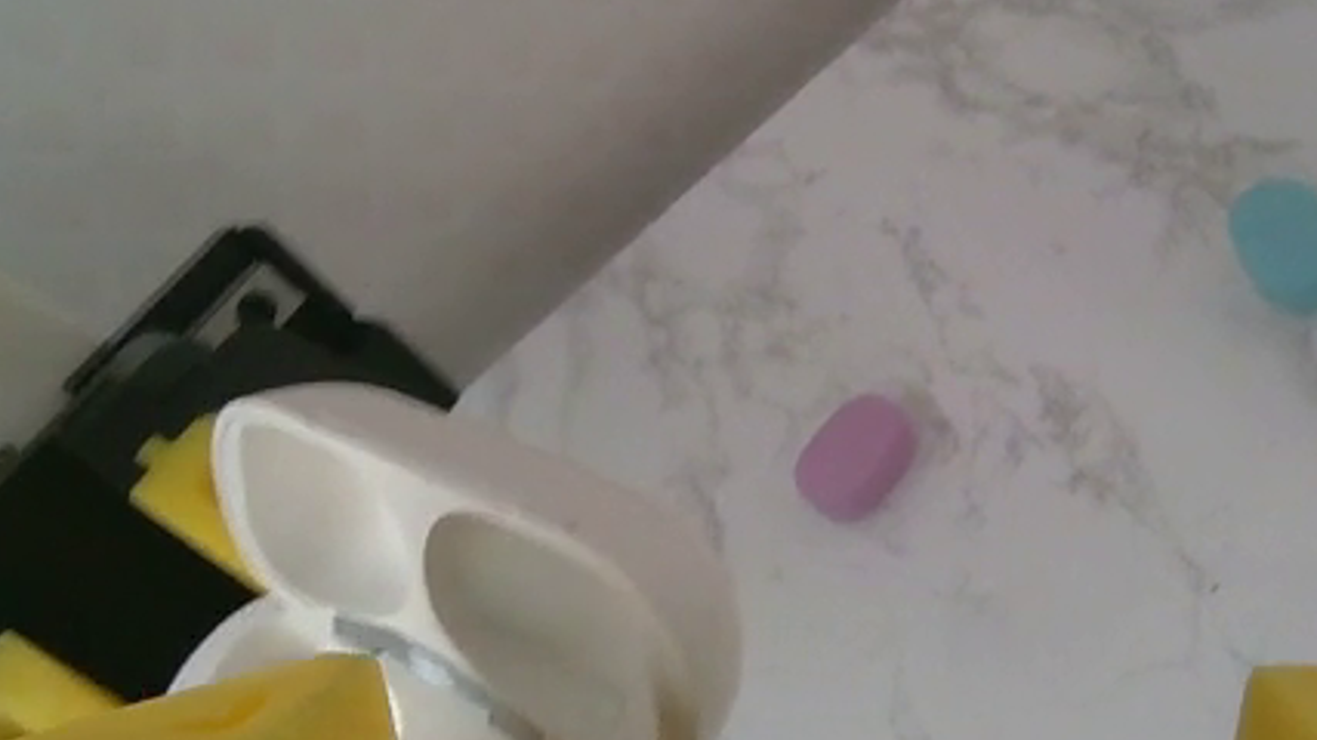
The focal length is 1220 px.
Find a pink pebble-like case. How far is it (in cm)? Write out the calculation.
Pixel: (858, 454)
Opposite edges: (812, 504), (906, 410)
Size in pixels = √((906 - 812)² + (504 - 410)²) = 133 px
Real size ≈ 6.1 cm
Distance from the camera = focal length × real size / size in pixels = 1220 × 6.1 / 133 = 56.0 cm
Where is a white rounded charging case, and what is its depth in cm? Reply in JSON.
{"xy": [550, 624], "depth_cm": 9.2}
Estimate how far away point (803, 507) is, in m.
0.586
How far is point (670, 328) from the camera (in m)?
0.706
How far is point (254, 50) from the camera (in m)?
0.659
